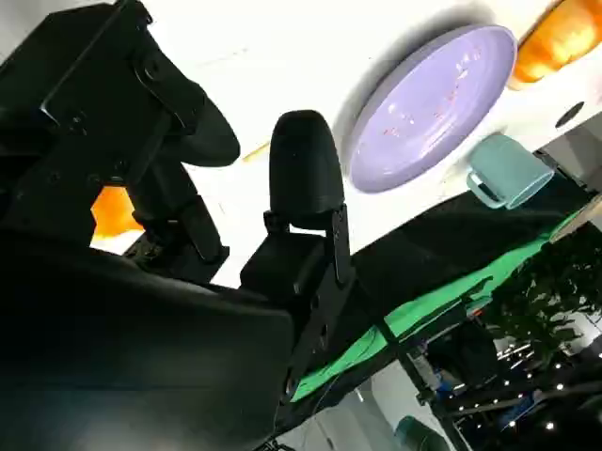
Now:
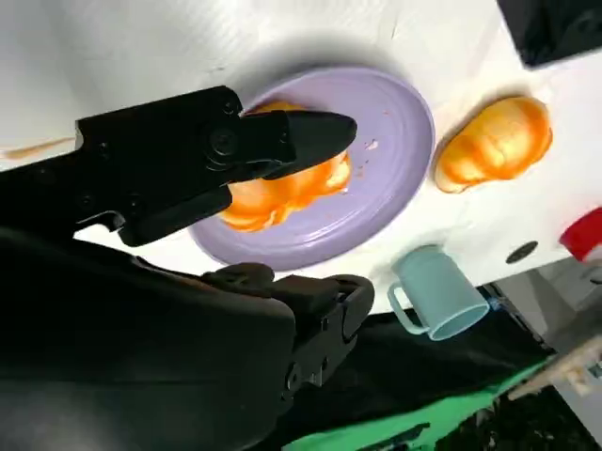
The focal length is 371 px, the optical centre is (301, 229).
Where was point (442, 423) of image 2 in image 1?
[501, 274]
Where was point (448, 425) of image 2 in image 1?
[504, 275]
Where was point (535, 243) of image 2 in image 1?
[581, 104]
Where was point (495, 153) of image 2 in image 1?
[563, 52]
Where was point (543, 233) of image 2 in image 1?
[589, 94]
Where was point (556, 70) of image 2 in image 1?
out of view
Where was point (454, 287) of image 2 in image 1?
[524, 164]
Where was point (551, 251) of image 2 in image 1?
[596, 105]
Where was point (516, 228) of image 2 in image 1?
[567, 97]
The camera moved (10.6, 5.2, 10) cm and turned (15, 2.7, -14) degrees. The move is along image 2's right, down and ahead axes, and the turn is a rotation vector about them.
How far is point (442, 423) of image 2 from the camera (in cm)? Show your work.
Match in image 1: (501, 274)
Lens distortion: small
Without the rotation = (501, 274) rotated by (-15, -2.7, 14) degrees = (465, 425)
Shift in x = 465 - 442 = 23 px
Pixels from centre = 465 - 301 = 164 px
Depth = (focal length · move right - pixels from centre · move ahead) / shift = (371 · 10.6 - 164 · 10) / 23 = (3932.6 - 1640) / 23 = 2292.6 / 23 = 99.7 cm
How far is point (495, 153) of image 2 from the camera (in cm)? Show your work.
Match in image 1: (563, 52)
Lens distortion: small
Without the rotation = (563, 52) rotated by (-15, -2.7, 14) degrees = (543, 221)
Shift in y = 221 - 153 = 68 px
Pixels from centre = 221 - 229 = -8 px
Depth = (focal length · move down - pixels from centre · move ahead) / shift = (371 · 5.2 - (-8) · 10) / 68 = (1929.2 - (-80)) / 68 = 2009.2 / 68 = 29.5 cm
